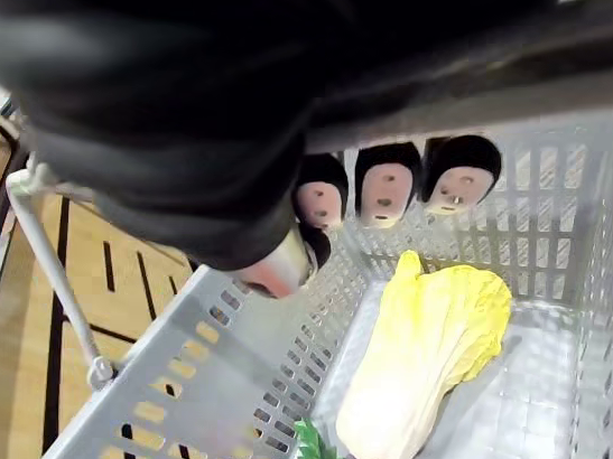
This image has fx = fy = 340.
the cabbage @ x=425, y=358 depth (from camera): 27.1cm
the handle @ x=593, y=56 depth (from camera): 4.3cm
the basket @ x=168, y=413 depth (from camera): 21.5cm
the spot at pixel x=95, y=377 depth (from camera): 19.7cm
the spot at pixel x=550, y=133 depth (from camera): 20.5cm
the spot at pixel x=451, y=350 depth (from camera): 26.8cm
